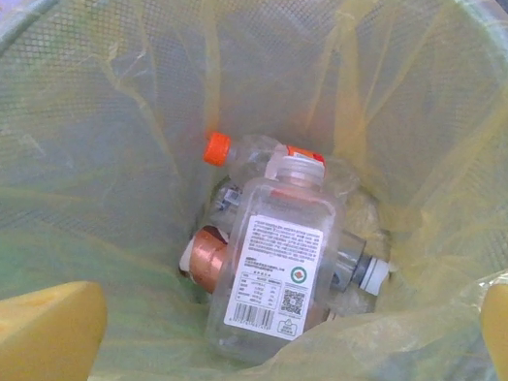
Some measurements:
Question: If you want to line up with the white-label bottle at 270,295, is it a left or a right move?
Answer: Looks like left.

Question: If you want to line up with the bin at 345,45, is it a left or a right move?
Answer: Looks like right.

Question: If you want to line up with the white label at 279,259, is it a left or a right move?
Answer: Looks like left.

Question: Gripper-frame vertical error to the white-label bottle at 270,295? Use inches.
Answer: Move the gripper 5.6 in down.

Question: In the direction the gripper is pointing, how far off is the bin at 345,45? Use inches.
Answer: Roughly 7.5 in.

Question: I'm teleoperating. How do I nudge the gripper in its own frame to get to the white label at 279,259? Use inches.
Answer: Go 0.4 in left, 4.7 in down and 6.1 in forward.

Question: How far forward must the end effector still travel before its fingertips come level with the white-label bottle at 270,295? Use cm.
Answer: Close to 14.1 cm.

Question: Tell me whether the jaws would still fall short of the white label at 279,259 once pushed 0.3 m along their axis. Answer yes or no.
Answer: no

